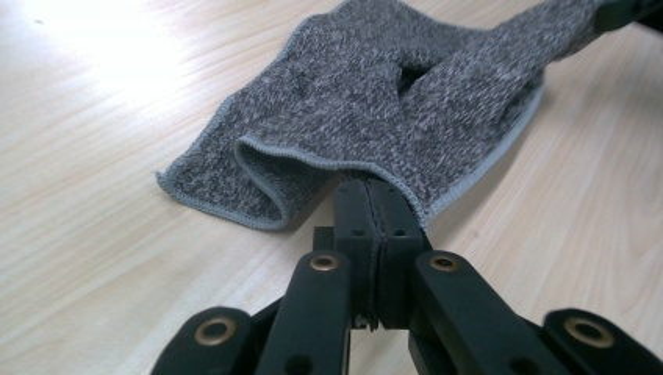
**In terms of depth, which comes first from the camera: the spot at (244,86) or the spot at (246,238)?
A. the spot at (244,86) B. the spot at (246,238)**
B

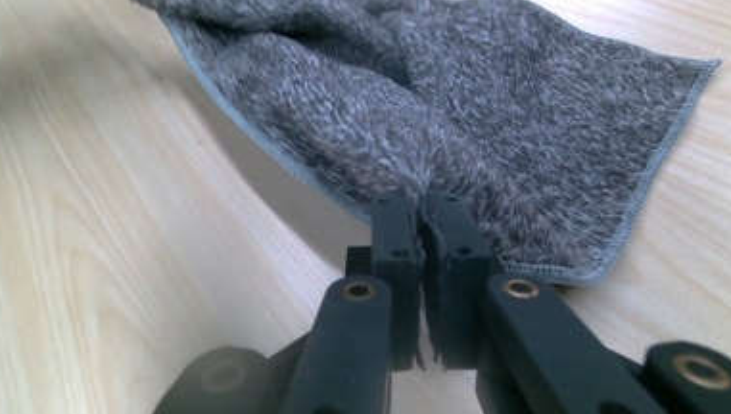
**In terms of depth, which comes first from the camera: the spot at (639,303) or the spot at (135,66)?
A. the spot at (135,66) B. the spot at (639,303)**
B

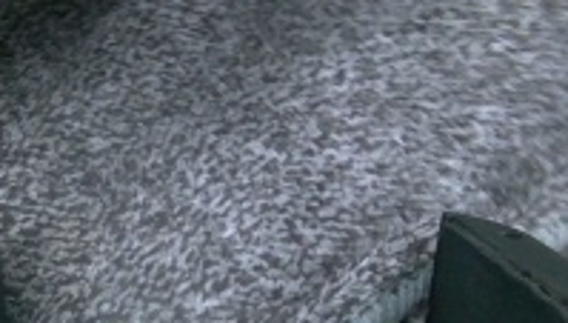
**In terms of depth, which comes first from the camera: the spot at (321,101) or the spot at (47,312)?
A. the spot at (321,101) B. the spot at (47,312)**
B

